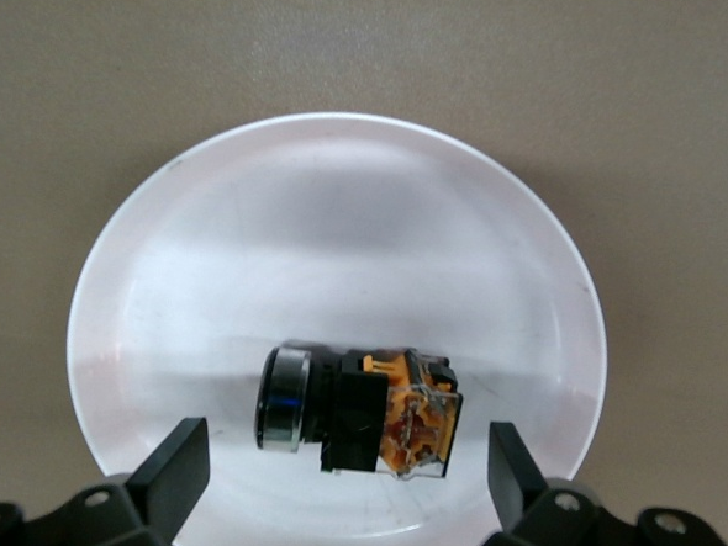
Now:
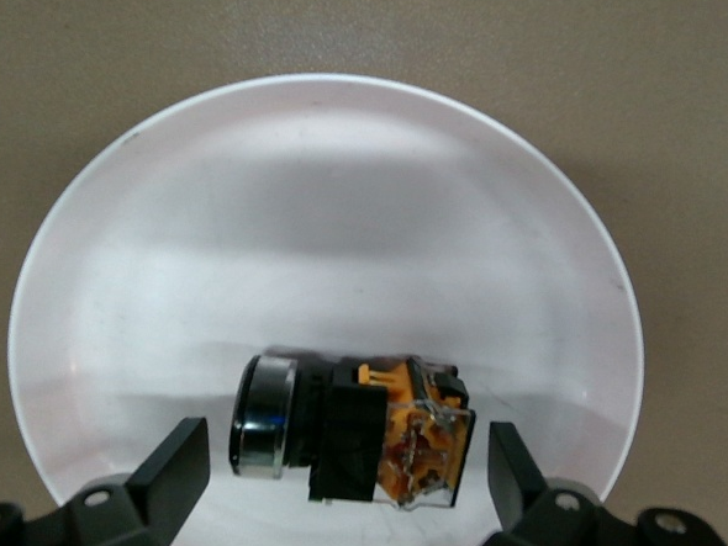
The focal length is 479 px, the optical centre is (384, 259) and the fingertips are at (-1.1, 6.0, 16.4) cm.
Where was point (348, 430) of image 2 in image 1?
[355, 409]
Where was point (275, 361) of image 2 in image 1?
[292, 353]
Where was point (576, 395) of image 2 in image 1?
[551, 382]
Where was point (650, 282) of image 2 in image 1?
[615, 285]
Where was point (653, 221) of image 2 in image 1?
[617, 231]
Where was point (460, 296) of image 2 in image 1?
[451, 296]
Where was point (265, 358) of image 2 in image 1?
[284, 349]
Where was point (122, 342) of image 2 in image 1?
[159, 335]
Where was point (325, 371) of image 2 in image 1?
[334, 361]
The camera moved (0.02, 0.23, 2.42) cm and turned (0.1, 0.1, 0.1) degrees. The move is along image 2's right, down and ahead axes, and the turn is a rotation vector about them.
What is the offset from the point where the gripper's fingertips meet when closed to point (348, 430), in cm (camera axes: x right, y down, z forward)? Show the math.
Match in image 1: (355, 409)
Lens distortion: small
Without the rotation = (355, 409) rotated by (-0.1, -0.1, -0.1) degrees = (354, 410)
Parallax in y = 410 - 430 = -20 px
Pixels from centre = 410 - 259 = 151 px
Depth = (focal length · move down - pixels from centre · move ahead) / parallax = (479 · 0.23 - 151 · 2.42) / (-20) = (110.17 - 365.42) / (-20) = -255.25 / (-20) = 12.8 cm
Right of the camera = (x - centre x) · depth / focal length = (348 - 384) · 12.8 / 479 = -1.0 cm
Down from the camera = (y - centre y) · depth / focal length = (430 - 259) · 12.8 / 479 = 4.6 cm
Offset = (right, down, depth) - fingertips = (-1.0, 4.6, 12.8) - (-1.1, 6.0, 16.4) = (0.1, -1.4, -3.6) cm
If I closed now, would that point be between the fingertips? maybe
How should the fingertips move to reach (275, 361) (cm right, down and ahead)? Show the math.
Match in image 1: (292, 353)
Lens distortion: small
Without the rotation = (292, 353) rotated by (-0.1, -0.1, -0.1) degrees = (291, 354)
Parallax in x = 291 - 275 = 16 px
Pixels from centre = 291 - 384 = -93 px
Depth = (focal length · move right - pixels from centre · move ahead) / parallax = (479 · 0.02 - (-93) · 2.42) / 16 = (9.58 - (-225.06)) / 16 = 234.64 / 16 = 14.7 cm
Right of the camera = (x - centre x) · depth / focal length = (275 - 384) · 14.7 / 479 = -3.3 cm
Down from the camera = (y - centre y) · depth / focal length = (361 - 259) · 14.7 / 479 = 3.1 cm
Offset = (right, down, depth) - fingertips = (-3.3, 3.1, 14.7) - (-1.1, 6.0, 16.4) = (-2.2, -2.9, -1.7) cm
If I closed now, would that point be between the fingertips? no
